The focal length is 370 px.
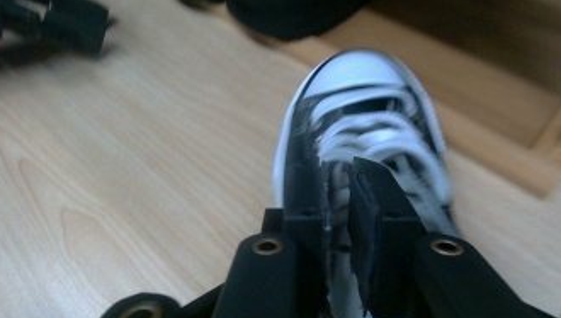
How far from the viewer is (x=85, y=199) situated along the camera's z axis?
235 millimetres

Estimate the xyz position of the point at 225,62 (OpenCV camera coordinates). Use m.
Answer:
(-0.043, -0.076, 0.296)

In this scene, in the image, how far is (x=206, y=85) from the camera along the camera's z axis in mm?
283

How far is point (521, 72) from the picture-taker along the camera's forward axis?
9.87 inches

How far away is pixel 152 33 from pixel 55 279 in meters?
0.214

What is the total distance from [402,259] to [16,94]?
33.0cm

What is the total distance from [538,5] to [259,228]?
0.931 ft

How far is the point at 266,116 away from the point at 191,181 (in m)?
0.068

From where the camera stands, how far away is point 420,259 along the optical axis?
0.224 feet

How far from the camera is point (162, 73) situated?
0.296 meters

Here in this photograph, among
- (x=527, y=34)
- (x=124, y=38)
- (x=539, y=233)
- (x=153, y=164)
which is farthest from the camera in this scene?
(x=124, y=38)

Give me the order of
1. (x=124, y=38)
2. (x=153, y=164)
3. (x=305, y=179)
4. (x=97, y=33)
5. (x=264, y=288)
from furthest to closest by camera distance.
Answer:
1. (x=124, y=38)
2. (x=97, y=33)
3. (x=153, y=164)
4. (x=305, y=179)
5. (x=264, y=288)

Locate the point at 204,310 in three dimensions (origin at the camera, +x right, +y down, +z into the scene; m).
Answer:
(-0.014, 0.028, 0.067)

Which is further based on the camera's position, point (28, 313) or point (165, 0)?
point (165, 0)

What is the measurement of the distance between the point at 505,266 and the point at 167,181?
20.0 centimetres

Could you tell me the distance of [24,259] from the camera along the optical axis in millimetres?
216

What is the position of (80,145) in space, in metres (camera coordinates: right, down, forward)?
(-0.138, -0.009, 0.262)

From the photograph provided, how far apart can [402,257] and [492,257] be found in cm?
14.3

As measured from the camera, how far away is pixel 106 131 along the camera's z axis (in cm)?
26.7

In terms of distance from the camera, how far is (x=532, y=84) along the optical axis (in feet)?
0.799

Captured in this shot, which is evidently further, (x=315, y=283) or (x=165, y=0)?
(x=165, y=0)

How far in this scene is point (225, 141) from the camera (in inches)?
9.83

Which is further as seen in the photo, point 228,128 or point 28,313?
point 228,128
